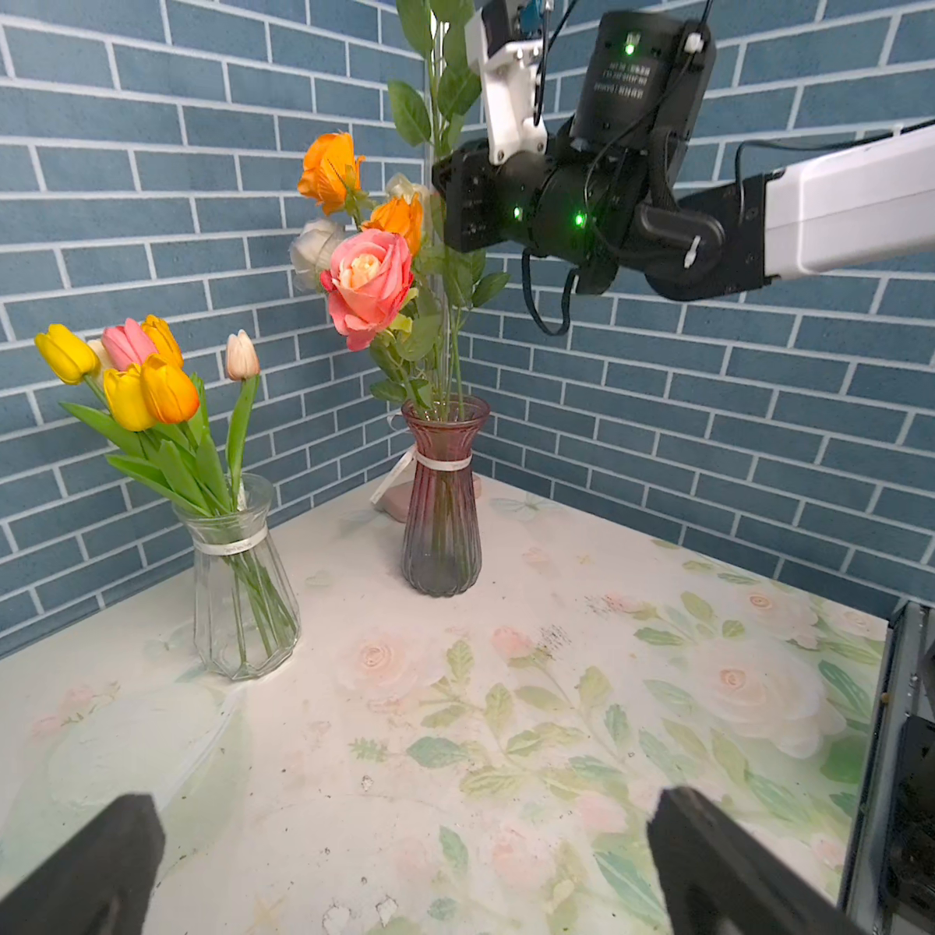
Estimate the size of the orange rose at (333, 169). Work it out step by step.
Real size ~ 6.8 cm
Edge pixels: (311, 198), (353, 145)
Apparent size = sqrt((353 - 311)**2 + (198 - 145)**2) = 68 px
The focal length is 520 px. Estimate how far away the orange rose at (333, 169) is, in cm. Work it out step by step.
Distance = focal length * real size / apparent size = 520 * 6.8 / 68 = 52.0 cm
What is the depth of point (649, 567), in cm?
69.3
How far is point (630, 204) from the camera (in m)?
0.334
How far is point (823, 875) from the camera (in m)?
0.379
